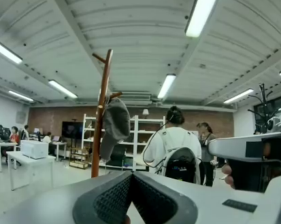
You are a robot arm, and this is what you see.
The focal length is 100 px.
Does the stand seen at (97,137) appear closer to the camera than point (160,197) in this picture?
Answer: Nope
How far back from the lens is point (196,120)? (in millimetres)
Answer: It's 4004 millimetres away.
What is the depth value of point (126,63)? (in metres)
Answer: It's about 2.255 metres away.
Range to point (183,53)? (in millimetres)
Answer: Somewhere near 1891 millimetres.
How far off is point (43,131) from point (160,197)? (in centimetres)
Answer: Straight line: 568.1 centimetres.
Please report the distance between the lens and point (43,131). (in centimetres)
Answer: Roughly 348.9 centimetres from the viewpoint.
